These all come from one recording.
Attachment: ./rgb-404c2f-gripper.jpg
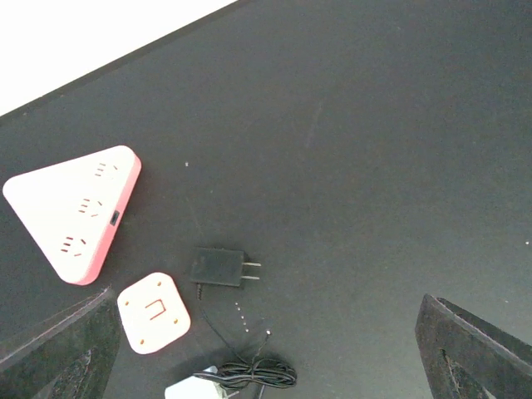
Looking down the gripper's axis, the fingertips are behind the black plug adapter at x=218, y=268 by 17.7 cm.
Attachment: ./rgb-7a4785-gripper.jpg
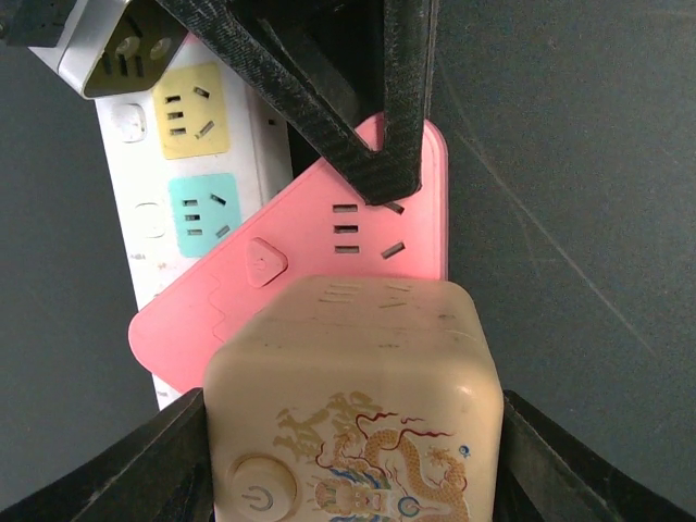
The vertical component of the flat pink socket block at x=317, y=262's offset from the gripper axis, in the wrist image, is 1.4 cm up.
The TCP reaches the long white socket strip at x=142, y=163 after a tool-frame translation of 9.2 cm left, 3.1 cm up and 11.3 cm forward.
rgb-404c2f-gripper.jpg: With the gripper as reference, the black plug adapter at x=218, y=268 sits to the left.
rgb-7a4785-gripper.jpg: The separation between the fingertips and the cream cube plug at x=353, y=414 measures 2.2 cm.
